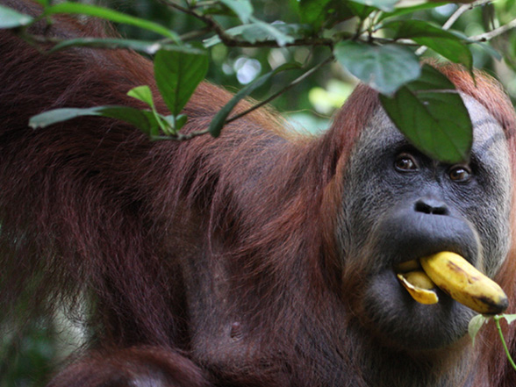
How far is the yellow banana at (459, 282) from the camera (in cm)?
307.0
